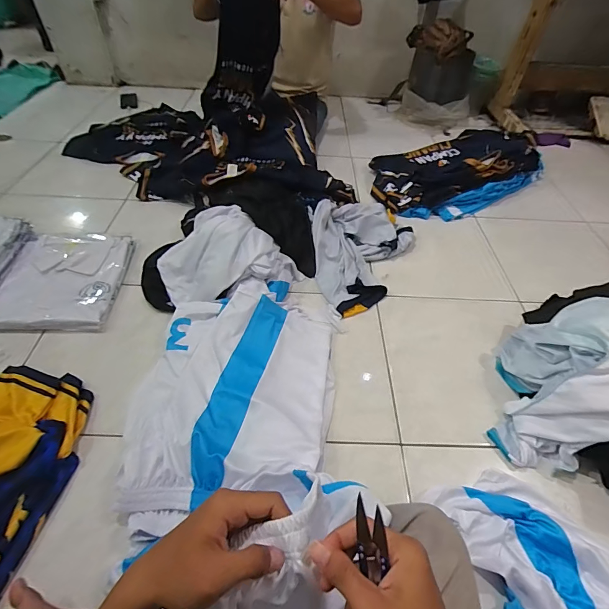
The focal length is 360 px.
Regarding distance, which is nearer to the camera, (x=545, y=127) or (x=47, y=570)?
(x=47, y=570)

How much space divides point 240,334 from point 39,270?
1.598ft

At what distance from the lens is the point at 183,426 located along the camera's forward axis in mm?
621

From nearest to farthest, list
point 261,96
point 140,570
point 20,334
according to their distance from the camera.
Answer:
point 140,570, point 20,334, point 261,96

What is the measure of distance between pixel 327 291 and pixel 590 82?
1667 mm

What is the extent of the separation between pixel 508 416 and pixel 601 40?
1.943m

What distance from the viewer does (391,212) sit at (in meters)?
1.172

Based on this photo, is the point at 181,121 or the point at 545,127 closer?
the point at 181,121

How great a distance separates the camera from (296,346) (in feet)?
2.599

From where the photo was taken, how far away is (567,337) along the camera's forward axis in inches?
27.64

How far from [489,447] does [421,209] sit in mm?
762

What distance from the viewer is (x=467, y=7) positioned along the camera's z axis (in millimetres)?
1491

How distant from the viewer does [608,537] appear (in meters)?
0.615

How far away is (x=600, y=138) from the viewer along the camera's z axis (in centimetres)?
162.8

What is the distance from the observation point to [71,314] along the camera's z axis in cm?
77.6

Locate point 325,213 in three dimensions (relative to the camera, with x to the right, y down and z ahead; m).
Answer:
(0.061, -0.257, 1.012)

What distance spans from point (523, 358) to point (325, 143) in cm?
113.3

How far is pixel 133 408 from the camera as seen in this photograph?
677 mm

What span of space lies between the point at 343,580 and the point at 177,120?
1.503 metres

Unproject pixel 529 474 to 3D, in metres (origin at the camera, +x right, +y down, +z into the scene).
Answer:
(0.419, 0.316, 0.666)

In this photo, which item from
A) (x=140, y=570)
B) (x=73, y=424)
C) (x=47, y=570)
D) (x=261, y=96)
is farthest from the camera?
(x=261, y=96)

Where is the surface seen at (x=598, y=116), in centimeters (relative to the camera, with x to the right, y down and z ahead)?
(134.3, -85.8, 163.4)

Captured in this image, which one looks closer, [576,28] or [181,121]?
[181,121]
